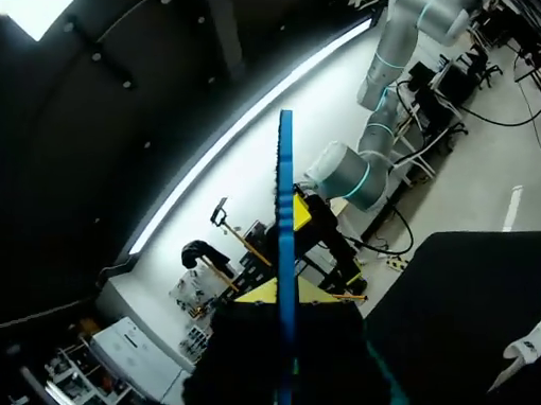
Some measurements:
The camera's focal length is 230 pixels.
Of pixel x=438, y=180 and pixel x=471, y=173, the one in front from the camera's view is pixel x=471, y=173.
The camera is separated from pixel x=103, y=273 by 2.76 m.
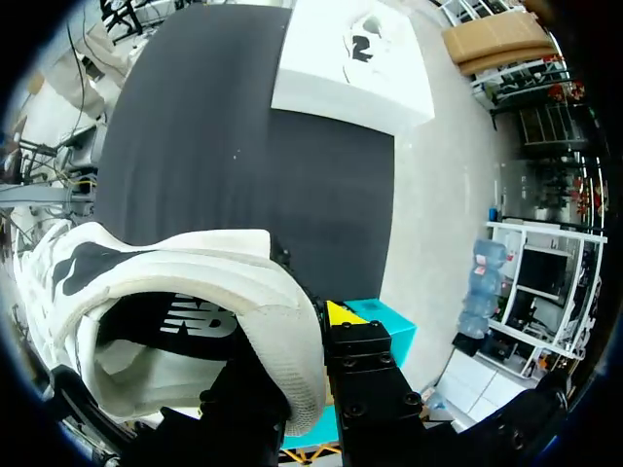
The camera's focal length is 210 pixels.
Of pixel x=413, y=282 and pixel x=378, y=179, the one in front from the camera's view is pixel x=378, y=179.
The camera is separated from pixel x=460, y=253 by 1.73 m.
